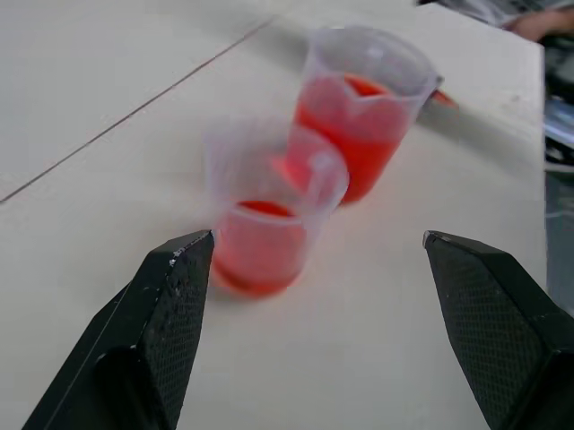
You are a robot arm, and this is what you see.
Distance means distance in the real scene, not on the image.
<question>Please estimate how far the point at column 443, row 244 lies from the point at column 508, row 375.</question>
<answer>Around 3.3 cm</answer>
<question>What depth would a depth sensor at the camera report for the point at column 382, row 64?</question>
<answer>Around 27.3 cm</answer>
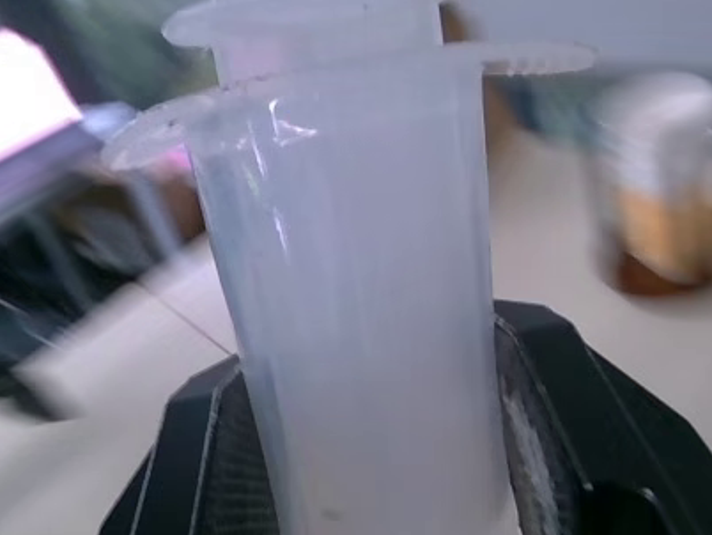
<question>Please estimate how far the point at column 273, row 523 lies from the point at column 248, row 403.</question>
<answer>Around 1.6 cm</answer>
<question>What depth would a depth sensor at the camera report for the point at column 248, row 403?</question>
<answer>Around 8.9 cm</answer>
